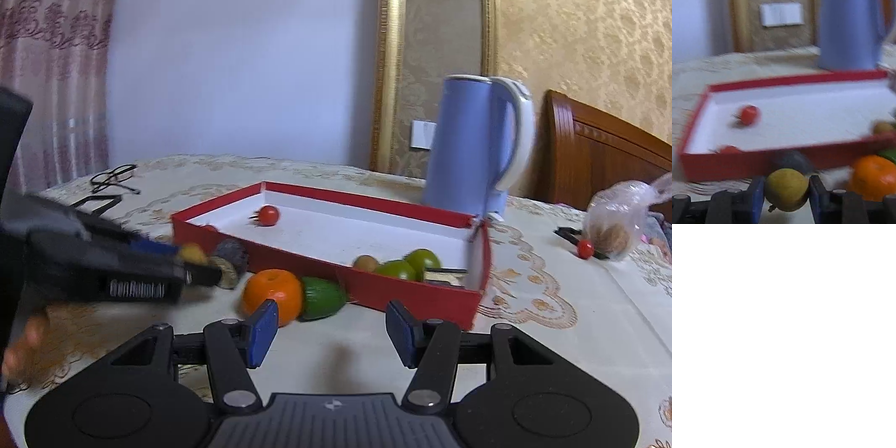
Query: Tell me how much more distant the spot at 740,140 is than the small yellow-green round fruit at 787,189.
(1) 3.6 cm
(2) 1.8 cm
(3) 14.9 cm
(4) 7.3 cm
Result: (3) 14.9 cm
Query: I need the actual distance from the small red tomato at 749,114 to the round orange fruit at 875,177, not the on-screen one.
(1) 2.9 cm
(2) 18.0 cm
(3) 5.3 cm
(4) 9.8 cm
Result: (2) 18.0 cm
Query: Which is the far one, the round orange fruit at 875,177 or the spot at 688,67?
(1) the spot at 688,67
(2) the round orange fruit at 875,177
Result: (1) the spot at 688,67
